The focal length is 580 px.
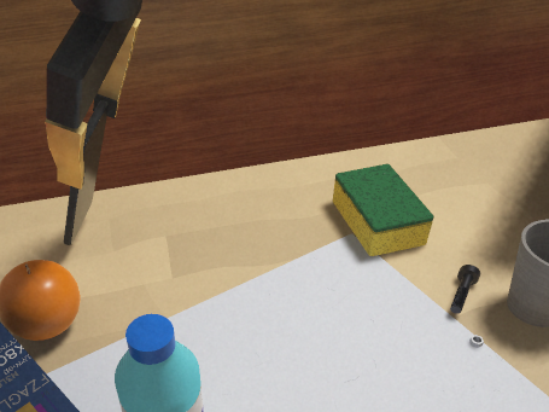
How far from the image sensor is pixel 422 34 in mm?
886

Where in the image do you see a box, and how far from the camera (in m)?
(23, 405), 0.362 m

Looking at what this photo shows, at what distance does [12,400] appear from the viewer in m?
0.36

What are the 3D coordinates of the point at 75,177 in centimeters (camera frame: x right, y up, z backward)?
(-17.1, 2.5, -48.3)

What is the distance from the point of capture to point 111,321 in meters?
0.53

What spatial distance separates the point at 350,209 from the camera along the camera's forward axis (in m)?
0.64

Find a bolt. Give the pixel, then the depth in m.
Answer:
[466, 282], 0.570 m

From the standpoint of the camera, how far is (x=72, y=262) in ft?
1.94

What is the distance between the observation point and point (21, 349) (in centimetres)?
39.7

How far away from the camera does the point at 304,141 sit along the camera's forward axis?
938 mm

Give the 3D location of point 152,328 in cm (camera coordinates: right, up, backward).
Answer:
(-7.6, -7.6, -35.0)

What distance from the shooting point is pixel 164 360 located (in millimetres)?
349
